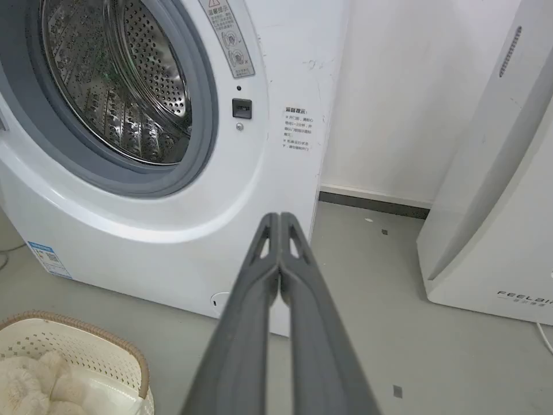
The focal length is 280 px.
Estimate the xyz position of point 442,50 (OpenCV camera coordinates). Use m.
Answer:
(0.397, -0.376, 0.664)

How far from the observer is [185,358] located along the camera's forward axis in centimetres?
56.3

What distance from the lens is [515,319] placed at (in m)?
0.657

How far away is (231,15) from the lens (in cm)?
26.9

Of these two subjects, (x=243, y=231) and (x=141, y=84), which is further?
(x=141, y=84)

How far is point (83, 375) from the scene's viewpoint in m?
0.518

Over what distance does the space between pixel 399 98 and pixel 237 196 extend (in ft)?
1.915

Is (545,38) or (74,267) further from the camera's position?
(74,267)

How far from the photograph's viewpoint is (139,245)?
0.501m

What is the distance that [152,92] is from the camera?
68.4cm

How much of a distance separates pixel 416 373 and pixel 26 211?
2.726 feet

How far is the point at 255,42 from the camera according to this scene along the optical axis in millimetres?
274

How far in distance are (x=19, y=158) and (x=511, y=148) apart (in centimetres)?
82.3

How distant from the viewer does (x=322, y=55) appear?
256 millimetres

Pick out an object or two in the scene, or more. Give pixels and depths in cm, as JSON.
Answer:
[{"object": "basket", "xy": [79, 344], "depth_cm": 47.2}, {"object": "white wall", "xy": [396, 86], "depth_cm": 73.2}, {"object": "toy", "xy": [15, 385], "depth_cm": 41.3}]

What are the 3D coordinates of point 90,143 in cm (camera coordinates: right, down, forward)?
(-33.7, -11.6, 50.2)

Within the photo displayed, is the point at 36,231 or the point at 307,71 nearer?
the point at 307,71

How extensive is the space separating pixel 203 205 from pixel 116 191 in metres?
0.157
